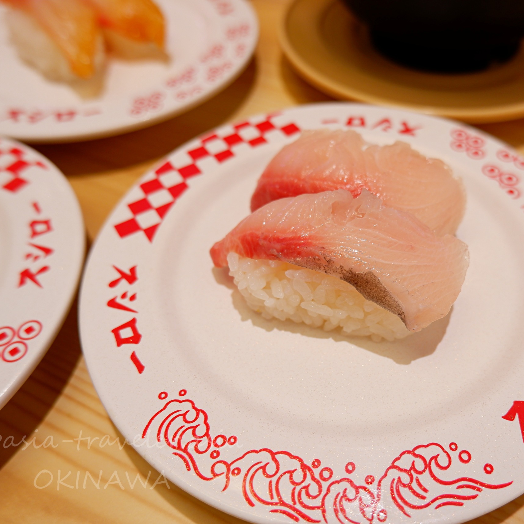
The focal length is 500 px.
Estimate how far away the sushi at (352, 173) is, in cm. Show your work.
Endpoints: (262, 172), (466, 198)
Real size ≈ 6.2 cm
Size in pixels = √((466 − 262)² + (198 − 172)²) = 206 px
Distance = focal length × real size ÷ size in pixels = 500 × 6.2 ÷ 206 = 15.0 cm
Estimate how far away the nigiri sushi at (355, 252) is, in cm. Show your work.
Endpoints: (241, 221), (459, 292)
Real size ≈ 6.1 cm
Size in pixels = √((459 − 241)² + (292 − 221)²) = 229 px
Distance = focal length × real size ÷ size in pixels = 500 × 6.1 ÷ 229 = 13.3 cm
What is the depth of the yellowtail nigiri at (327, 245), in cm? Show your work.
Endpoints: (241, 220), (460, 292)
Real size ≈ 6.1 cm
Size in pixels = √((460 − 241)² + (292 − 220)²) = 231 px
Distance = focal length × real size ÷ size in pixels = 500 × 6.1 ÷ 231 = 13.2 cm
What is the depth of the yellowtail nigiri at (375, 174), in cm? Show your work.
Endpoints: (262, 171), (465, 198)
Real size ≈ 6.2 cm
Size in pixels = √((465 − 262)² + (198 − 171)²) = 205 px
Distance = focal length × real size ÷ size in pixels = 500 × 6.2 ÷ 205 = 15.1 cm
